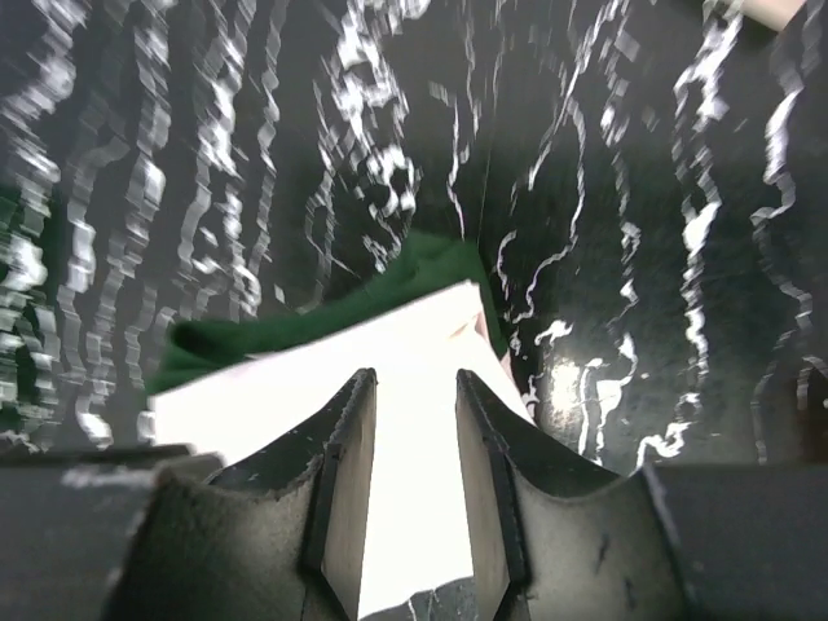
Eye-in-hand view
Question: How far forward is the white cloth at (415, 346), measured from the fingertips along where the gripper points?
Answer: 10.2 cm

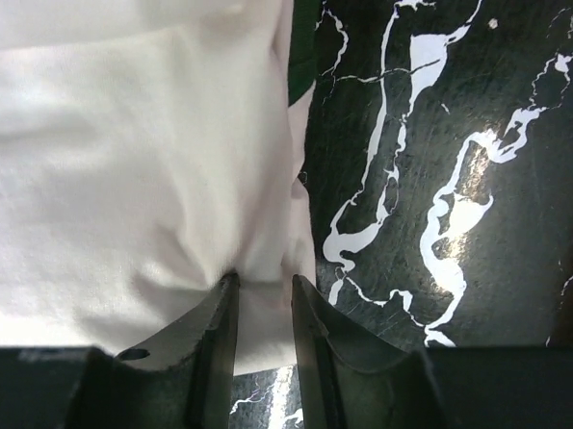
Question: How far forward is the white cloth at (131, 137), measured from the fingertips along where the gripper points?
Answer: 2.9 cm

